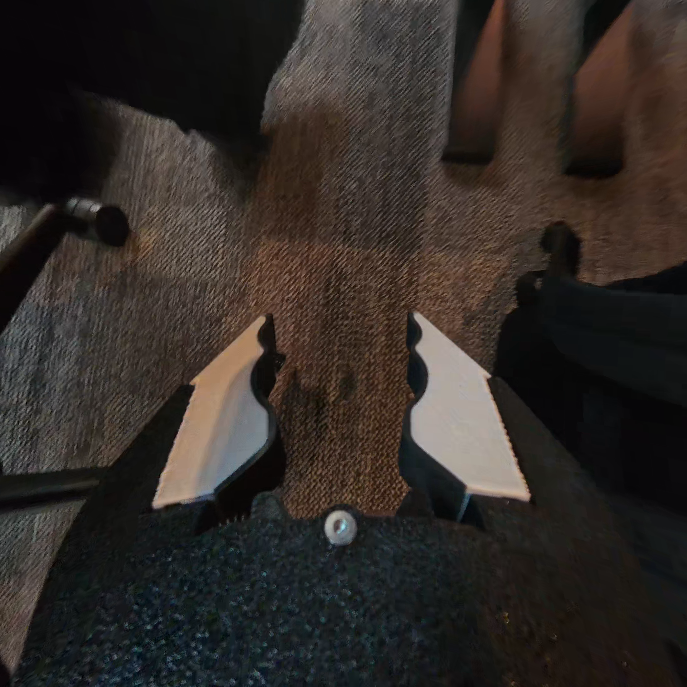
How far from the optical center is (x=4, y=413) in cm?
43.1

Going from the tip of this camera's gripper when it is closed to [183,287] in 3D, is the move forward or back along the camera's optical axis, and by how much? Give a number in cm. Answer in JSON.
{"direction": "forward", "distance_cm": 28.8}

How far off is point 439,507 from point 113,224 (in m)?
0.545

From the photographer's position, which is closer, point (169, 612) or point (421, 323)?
point (169, 612)

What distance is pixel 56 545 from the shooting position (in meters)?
0.422

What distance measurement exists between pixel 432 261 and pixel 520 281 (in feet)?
0.400

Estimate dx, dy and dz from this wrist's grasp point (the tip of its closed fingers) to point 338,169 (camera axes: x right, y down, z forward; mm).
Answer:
(-8, -258, 298)

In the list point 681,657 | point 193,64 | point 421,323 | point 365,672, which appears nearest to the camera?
point 365,672

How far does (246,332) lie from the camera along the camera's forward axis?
0.376ft

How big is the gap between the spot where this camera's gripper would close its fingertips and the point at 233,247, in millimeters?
363

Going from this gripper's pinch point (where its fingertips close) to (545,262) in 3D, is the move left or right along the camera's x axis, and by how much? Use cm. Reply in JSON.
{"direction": "right", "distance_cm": 30.8}

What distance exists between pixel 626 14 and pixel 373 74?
1.279 ft

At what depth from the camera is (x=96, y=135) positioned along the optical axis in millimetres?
457

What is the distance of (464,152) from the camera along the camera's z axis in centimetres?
42.9

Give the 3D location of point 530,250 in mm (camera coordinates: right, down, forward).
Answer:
(285, -142, 439)

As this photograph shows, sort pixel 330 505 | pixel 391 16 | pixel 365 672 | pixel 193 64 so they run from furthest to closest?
pixel 391 16 > pixel 330 505 > pixel 193 64 > pixel 365 672

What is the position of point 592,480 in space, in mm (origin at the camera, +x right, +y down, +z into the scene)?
(183, 101, 213)

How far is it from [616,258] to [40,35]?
719mm

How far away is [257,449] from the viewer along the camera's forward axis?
0.228ft

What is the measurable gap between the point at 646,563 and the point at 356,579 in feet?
0.742

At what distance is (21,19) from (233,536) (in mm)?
435

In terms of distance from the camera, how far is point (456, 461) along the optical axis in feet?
0.221

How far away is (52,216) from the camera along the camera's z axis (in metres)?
0.363

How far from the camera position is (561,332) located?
24.1 centimetres

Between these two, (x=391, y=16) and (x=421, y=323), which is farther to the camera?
(x=391, y=16)

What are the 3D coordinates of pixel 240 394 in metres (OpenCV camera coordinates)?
(-0.031, 0.015, 0.086)

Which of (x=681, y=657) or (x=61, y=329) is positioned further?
(x=61, y=329)
